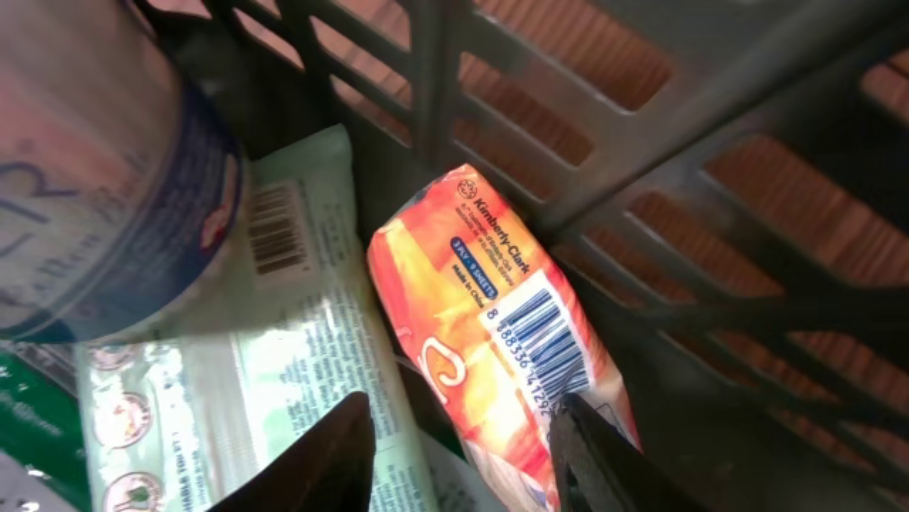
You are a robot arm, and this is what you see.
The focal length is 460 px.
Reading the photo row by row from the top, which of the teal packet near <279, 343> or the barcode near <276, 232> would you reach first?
The barcode

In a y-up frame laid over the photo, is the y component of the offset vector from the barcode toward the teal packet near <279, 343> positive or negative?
Negative

